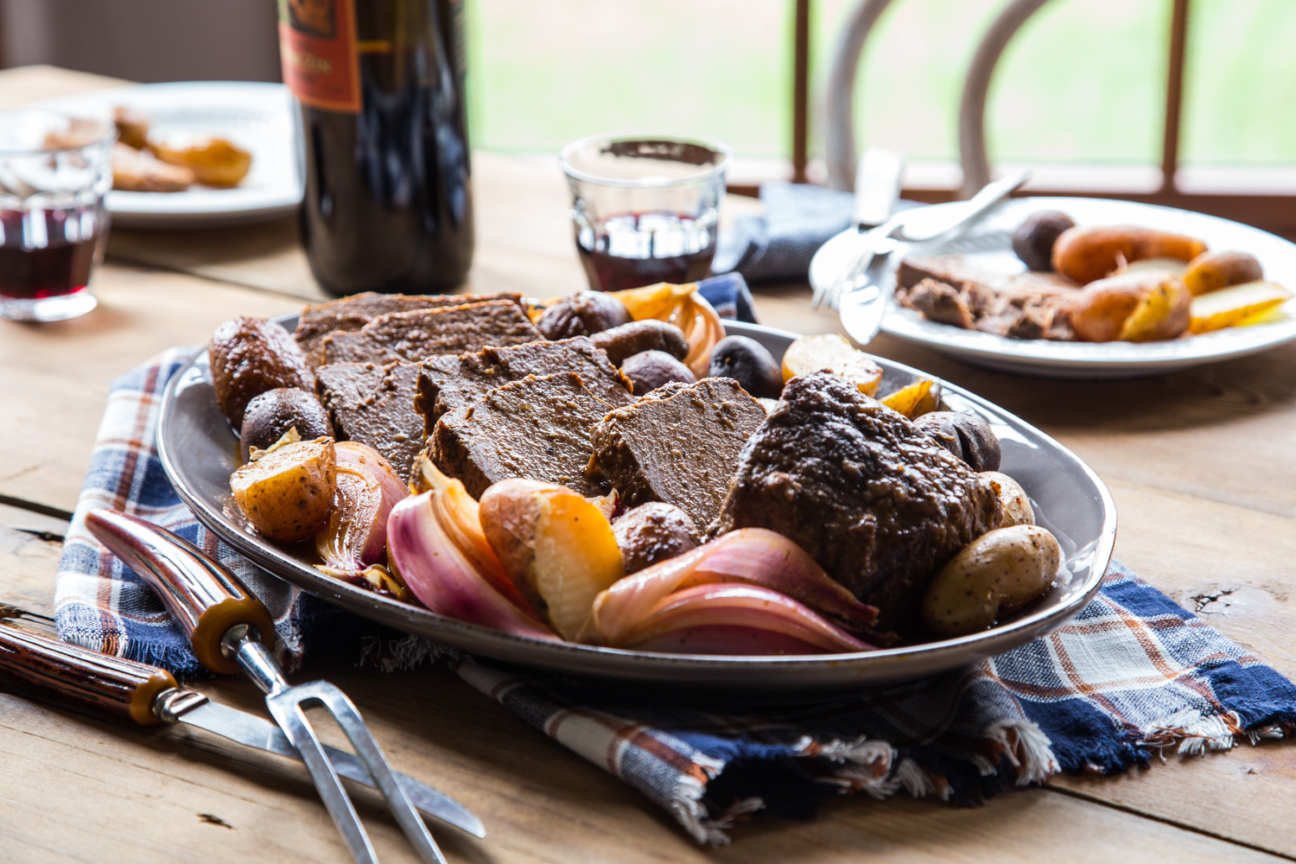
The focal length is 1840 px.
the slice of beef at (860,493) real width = 7 centimetres.
